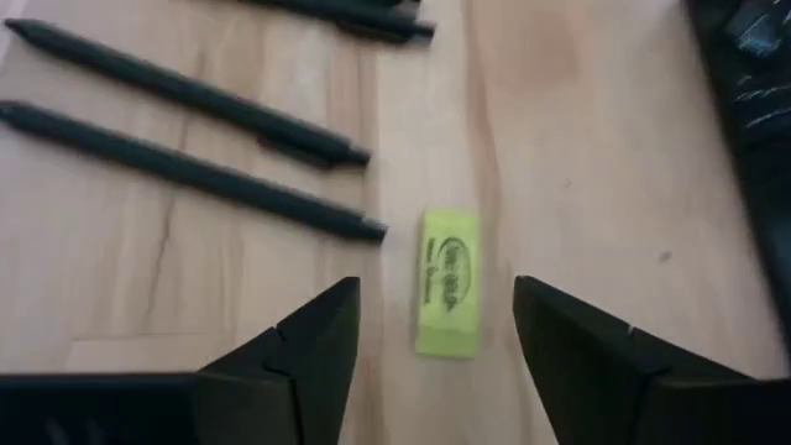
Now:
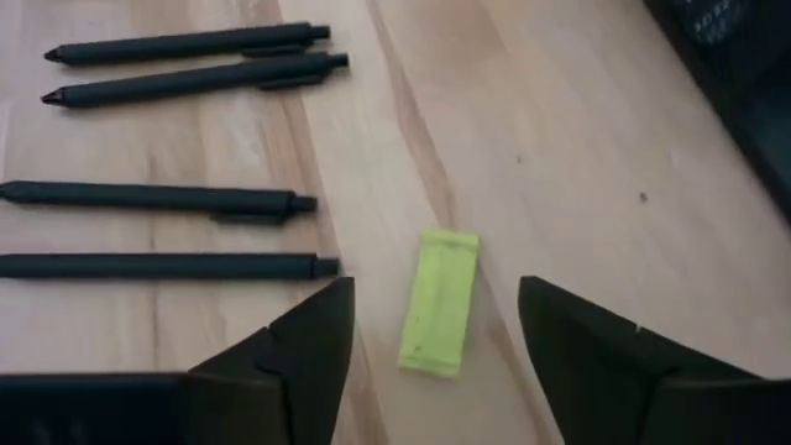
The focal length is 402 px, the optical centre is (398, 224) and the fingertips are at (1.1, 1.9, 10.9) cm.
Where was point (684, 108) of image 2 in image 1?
[717, 187]
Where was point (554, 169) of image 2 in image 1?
[595, 206]
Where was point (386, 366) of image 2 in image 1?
[397, 336]
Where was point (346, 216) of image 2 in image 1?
[395, 181]
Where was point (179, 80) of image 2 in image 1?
out of view
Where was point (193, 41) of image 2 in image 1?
out of view
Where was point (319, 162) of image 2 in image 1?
[379, 121]
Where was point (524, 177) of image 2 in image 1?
[567, 203]
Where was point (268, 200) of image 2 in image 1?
[323, 142]
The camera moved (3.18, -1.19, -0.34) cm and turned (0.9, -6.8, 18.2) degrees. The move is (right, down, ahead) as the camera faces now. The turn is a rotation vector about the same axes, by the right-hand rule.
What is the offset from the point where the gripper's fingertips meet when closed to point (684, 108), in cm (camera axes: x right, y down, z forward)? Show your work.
Match in image 1: (717, 187)
Lens distortion: small
Without the rotation = (717, 187) rotated by (-0.9, 6.8, -18.2) degrees = (770, 74)
Shift in x = 770 - 684 = 86 px
Pixels from centre = 770 - 398 = 372 px
Depth = (focal length × move right - pixels from centre × move ahead) / shift = (402 × 3.18 - 372 × (-0.34)) / 86 = (1278.36 - (-126.48)) / 86 = 1404.84 / 86 = 16.3 cm
Right of the camera = (x - centre x) × depth / focal length = (684 - 398) × 16.3 / 402 = 11.6 cm
Down from the camera = (y - centre y) × depth / focal length = (108 - 224) × 16.3 / 402 = -4.7 cm
Offset = (right, down, depth) - fingertips = (11.6, -4.7, 16.3) - (1.1, 1.9, 10.9) = (10.5, -6.6, 5.4) cm
Between the fingers? no
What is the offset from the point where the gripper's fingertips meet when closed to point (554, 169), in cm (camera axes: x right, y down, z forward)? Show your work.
Match in image 1: (595, 206)
Lens distortion: small
Without the rotation = (595, 206) rotated by (-0.9, 6.8, -18.2) degrees = (641, 139)
Shift in x = 641 - 554 = 87 px
Pixels from centre = 641 - 398 = 243 px
Depth = (focal length × move right - pixels from centre × move ahead) / shift = (402 × 3.18 - 243 × (-0.34)) / 87 = (1278.36 - (-82.62)) / 87 = 1360.98 / 87 = 15.6 cm
Right of the camera = (x - centre x) × depth / focal length = (554 - 398) × 15.6 / 402 = 6.1 cm
Down from the camera = (y - centre y) × depth / focal length = (169 - 224) × 15.6 / 402 = -2.1 cm
Offset = (right, down, depth) - fingertips = (6.1, -2.1, 15.6) - (1.1, 1.9, 10.9) = (5.0, -4.0, 4.7) cm
Between the fingers? no
